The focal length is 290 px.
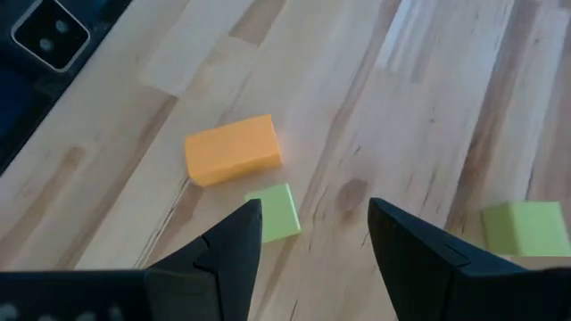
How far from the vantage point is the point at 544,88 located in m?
0.224

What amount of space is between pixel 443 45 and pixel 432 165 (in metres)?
0.106

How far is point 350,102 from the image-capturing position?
228mm

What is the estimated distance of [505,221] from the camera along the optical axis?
175 mm

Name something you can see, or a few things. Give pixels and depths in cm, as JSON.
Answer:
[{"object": "orange bar", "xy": [234, 149], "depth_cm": 18.9}]

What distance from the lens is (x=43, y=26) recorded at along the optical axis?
8.82 inches

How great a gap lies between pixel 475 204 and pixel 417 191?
0.041 m

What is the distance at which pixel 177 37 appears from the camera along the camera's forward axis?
254 millimetres

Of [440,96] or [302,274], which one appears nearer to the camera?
[302,274]

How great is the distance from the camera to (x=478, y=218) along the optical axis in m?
0.197

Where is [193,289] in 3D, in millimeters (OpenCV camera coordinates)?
(-17, 22, 50)

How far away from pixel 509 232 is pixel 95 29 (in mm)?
349

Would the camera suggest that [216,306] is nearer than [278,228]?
Yes

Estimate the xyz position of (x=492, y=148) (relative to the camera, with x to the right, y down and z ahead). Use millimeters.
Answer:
(148, -10, 212)

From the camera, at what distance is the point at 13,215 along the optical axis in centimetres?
21.0

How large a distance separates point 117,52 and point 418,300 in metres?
0.289

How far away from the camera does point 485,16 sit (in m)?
0.247

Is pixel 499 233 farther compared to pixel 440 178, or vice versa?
pixel 440 178
